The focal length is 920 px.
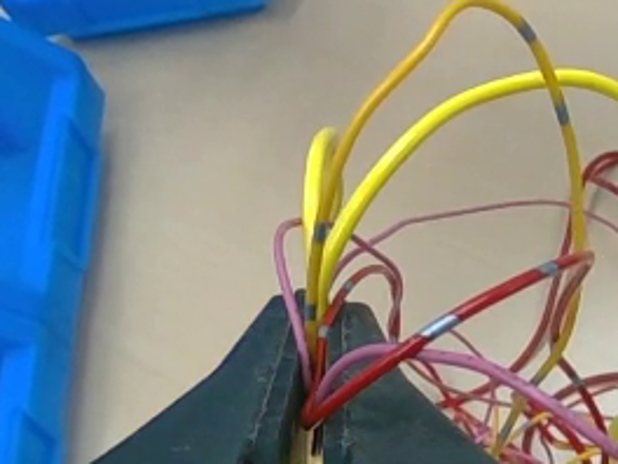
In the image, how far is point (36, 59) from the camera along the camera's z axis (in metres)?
0.458

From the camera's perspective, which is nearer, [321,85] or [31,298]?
[31,298]

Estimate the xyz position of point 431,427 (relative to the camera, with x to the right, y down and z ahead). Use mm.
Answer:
(12, 19, 90)

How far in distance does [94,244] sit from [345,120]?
0.476 feet

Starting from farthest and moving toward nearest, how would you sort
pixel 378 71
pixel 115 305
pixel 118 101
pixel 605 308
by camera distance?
pixel 118 101 → pixel 378 71 → pixel 115 305 → pixel 605 308

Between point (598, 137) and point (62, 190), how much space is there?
0.256 m

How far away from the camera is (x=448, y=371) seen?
39.4cm

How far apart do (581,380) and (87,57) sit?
0.350 m

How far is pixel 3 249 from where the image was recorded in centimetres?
49.3

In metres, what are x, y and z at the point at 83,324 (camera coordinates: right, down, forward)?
(-0.110, 0.045, 0.457)

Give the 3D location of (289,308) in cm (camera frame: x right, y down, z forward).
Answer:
(-0.3, 1.1, 13.5)

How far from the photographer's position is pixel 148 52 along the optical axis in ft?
1.792

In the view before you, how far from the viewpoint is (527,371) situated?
38.4cm

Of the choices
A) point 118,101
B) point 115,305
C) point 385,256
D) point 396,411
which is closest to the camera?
point 396,411

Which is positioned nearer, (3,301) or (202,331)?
(3,301)

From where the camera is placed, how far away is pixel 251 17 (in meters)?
0.539

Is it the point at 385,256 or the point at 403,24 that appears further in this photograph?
the point at 403,24

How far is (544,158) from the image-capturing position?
435mm

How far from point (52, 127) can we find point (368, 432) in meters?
0.391

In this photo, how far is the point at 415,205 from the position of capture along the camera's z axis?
0.441 m

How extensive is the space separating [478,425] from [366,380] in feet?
0.918

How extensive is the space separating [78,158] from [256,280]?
0.108m

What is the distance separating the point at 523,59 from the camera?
469 mm
